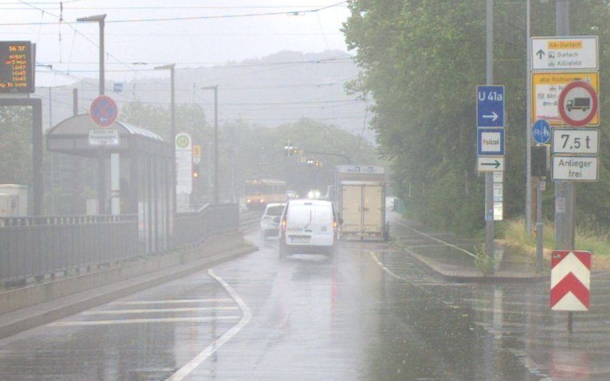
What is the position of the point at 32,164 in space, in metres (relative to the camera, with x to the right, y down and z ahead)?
(-3.35, -0.32, 28.65)

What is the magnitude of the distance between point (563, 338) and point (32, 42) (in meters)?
7.60

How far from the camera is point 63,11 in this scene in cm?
2867

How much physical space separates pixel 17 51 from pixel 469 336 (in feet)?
21.9

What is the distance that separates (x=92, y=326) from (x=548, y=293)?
18.8 feet

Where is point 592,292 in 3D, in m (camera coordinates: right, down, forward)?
(3.65, 1.29, 29.29)

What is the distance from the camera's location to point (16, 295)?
1132 inches

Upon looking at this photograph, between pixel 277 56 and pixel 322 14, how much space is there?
0.77 meters

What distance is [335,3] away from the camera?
2917 cm

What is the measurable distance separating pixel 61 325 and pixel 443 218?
196 inches

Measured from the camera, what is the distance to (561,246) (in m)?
29.3

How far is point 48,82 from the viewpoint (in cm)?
2870

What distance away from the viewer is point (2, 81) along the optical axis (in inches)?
1128

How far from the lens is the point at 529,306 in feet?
96.0

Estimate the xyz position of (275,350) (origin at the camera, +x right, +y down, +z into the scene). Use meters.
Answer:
(-0.38, 2.00, 29.28)

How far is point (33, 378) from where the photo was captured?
28537mm

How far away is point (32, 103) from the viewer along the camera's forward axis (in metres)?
28.6

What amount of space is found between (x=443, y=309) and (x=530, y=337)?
116 cm
